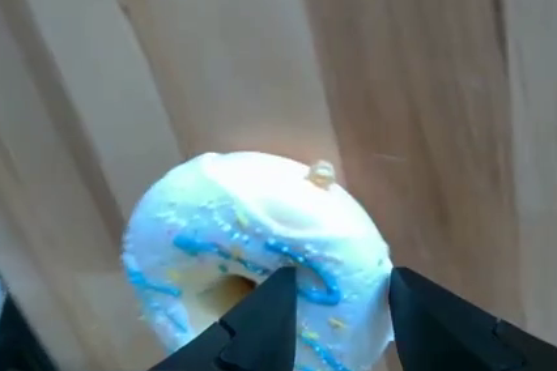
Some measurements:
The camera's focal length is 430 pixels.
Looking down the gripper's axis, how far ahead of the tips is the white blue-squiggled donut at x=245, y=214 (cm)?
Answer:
The white blue-squiggled donut at x=245, y=214 is 0.6 centimeters ahead.
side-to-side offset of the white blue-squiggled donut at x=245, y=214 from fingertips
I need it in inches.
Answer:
From here, 1.1 inches left.
